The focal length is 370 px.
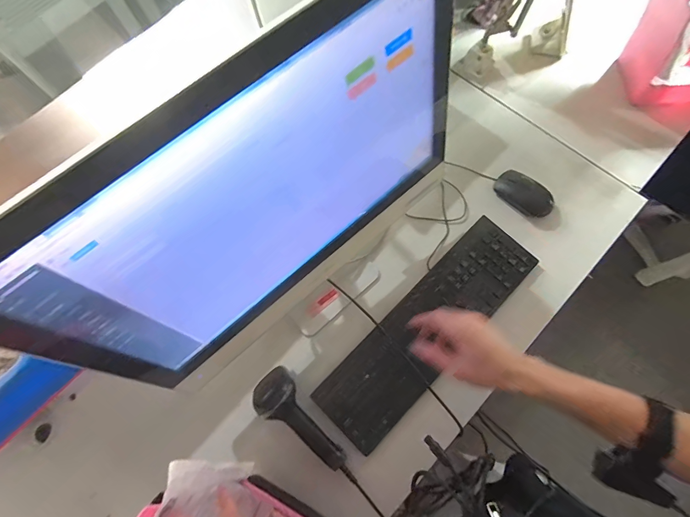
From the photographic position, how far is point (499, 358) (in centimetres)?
46.6

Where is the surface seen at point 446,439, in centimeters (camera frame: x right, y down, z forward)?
(15.8, 28.2, 57.2)

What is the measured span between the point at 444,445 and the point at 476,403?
0.082m

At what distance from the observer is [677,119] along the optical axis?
2.522 ft

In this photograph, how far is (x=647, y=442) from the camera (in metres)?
0.409

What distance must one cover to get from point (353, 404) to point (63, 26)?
2.168m

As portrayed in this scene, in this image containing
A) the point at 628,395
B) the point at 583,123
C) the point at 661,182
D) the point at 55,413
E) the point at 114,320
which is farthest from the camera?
the point at 661,182

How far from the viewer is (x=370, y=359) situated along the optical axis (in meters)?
0.605

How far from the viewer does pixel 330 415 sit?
1.918ft

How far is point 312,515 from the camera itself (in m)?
0.552

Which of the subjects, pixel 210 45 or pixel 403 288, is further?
pixel 210 45

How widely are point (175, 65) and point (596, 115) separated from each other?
168.4 centimetres

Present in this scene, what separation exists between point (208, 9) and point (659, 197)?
1.849 meters

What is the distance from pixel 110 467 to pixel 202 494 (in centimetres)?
32.9

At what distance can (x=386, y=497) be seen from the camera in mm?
552

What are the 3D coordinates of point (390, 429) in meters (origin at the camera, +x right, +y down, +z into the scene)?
(0.072, 0.271, 0.581)

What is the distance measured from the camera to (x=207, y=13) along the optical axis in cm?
157.6

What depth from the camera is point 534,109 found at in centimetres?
76.9

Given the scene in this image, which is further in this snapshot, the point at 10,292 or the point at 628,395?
the point at 628,395

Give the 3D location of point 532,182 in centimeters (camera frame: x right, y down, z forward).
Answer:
(35.3, -14.3, 69.3)

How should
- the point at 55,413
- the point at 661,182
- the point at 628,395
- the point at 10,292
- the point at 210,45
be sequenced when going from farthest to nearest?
the point at 210,45, the point at 661,182, the point at 55,413, the point at 628,395, the point at 10,292

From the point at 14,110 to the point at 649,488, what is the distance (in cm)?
293.5
